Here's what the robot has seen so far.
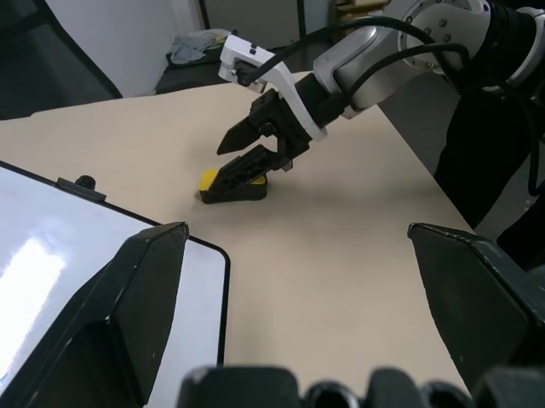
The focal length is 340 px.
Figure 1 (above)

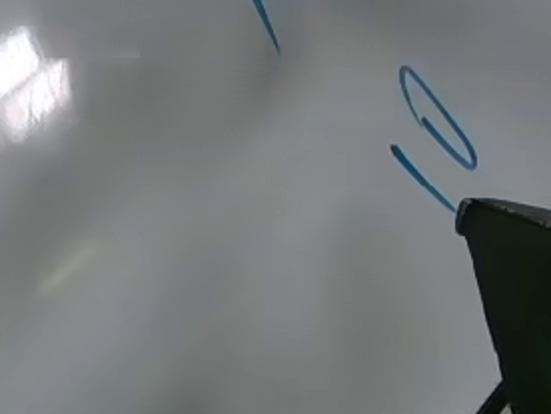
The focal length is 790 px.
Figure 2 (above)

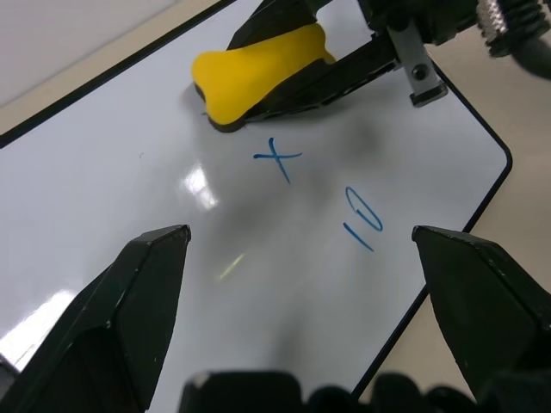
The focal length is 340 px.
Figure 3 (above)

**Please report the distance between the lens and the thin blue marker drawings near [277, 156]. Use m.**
0.186

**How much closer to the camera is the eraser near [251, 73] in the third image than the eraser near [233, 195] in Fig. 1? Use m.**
0.165

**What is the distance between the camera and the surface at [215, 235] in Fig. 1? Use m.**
0.297

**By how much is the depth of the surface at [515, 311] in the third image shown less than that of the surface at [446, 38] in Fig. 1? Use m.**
0.176

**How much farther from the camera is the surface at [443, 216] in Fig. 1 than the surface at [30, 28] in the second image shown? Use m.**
0.128

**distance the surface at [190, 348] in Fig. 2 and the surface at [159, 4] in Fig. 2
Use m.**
0.079

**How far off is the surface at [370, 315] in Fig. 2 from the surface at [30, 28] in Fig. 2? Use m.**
0.102

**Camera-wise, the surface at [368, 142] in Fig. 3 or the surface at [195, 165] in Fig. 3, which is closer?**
surface at [195, 165] in Fig. 3

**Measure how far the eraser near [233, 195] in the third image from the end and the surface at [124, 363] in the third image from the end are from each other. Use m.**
0.270

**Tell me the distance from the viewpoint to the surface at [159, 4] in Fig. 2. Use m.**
0.181

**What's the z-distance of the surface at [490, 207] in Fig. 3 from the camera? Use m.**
0.220

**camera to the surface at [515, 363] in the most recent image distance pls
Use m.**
0.063

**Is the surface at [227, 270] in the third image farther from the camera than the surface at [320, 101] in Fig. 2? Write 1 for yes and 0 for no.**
0

